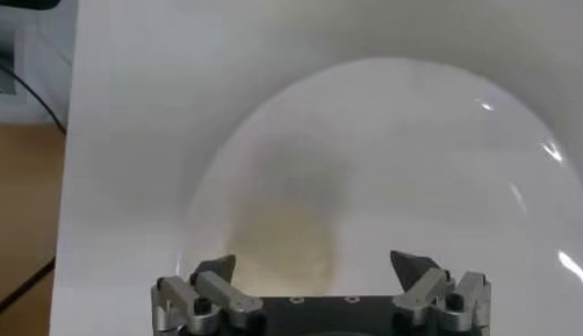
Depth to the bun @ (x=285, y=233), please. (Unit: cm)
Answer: 28.5cm
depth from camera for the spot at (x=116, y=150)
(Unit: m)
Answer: 0.282m
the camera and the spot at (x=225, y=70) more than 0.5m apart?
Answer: no
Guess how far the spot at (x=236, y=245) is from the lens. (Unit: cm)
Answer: 28.0cm
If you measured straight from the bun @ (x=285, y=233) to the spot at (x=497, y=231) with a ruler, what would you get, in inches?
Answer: 6.6in
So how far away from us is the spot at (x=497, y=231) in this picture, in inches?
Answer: 11.7in
